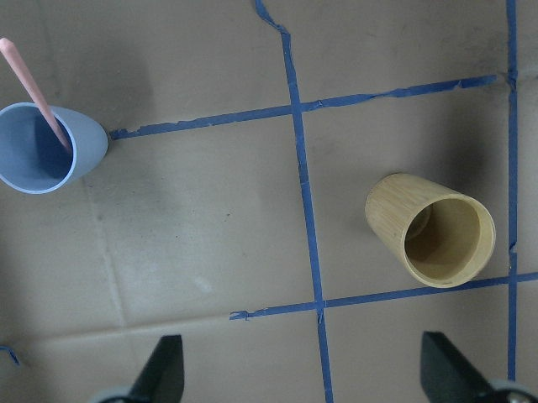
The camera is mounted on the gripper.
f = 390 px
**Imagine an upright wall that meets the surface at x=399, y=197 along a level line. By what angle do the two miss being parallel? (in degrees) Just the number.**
1

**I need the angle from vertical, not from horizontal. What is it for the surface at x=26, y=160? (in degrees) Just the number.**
2

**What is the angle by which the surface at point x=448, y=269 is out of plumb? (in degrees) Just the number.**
2

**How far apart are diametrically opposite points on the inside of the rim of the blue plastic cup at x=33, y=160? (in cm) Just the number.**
7

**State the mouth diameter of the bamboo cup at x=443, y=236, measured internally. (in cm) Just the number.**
8

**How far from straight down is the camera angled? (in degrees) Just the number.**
13

